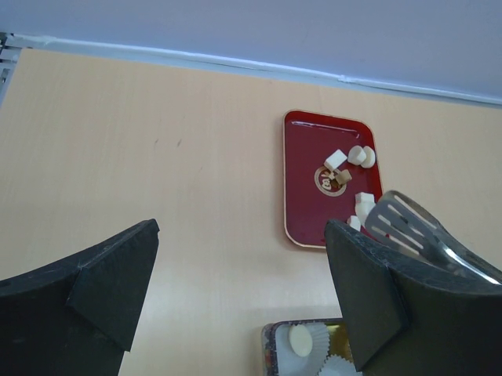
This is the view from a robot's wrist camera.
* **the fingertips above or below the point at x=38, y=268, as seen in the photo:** Above.
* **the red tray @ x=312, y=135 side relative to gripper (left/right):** Right.
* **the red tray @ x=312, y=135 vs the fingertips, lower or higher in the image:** Higher.
